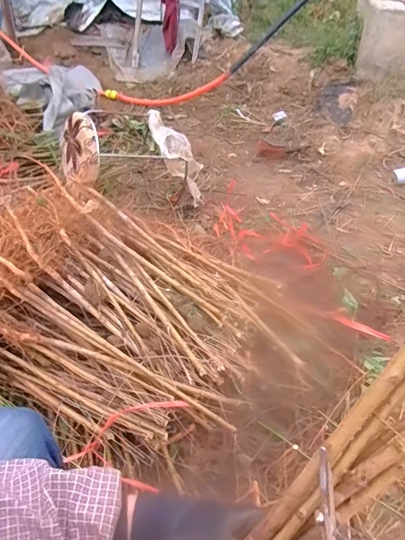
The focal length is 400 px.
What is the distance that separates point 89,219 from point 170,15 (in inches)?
72.22

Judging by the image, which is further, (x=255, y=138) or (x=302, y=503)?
(x=255, y=138)

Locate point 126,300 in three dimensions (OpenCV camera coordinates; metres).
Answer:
(-0.176, 0.070, 0.925)

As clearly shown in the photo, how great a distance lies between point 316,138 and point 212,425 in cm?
144.6

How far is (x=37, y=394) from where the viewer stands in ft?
2.75

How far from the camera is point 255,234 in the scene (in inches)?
53.92

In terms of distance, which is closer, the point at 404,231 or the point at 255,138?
the point at 404,231

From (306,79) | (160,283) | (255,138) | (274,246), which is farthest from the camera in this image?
(306,79)

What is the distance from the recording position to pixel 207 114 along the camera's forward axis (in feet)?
6.69

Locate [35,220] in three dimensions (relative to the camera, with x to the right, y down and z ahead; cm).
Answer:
(-39.9, -11.8, 95.4)

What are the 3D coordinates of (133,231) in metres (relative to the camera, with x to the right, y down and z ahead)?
(-0.194, -0.109, 1.125)

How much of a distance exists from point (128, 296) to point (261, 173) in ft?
3.21

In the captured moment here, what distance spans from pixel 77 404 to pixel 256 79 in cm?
200.8

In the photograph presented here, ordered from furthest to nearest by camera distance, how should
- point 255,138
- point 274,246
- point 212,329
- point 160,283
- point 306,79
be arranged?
point 306,79 → point 255,138 → point 274,246 → point 160,283 → point 212,329

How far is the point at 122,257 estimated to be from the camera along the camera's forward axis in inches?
38.86

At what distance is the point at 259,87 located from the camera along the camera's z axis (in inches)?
85.64

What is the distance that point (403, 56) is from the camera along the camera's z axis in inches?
70.76

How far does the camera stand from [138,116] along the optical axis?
182.1 cm

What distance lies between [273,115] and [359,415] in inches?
76.60

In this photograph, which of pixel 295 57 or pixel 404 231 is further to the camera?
pixel 295 57

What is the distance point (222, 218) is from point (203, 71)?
1.30 m

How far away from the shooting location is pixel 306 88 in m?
2.07

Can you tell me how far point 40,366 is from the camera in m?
0.86
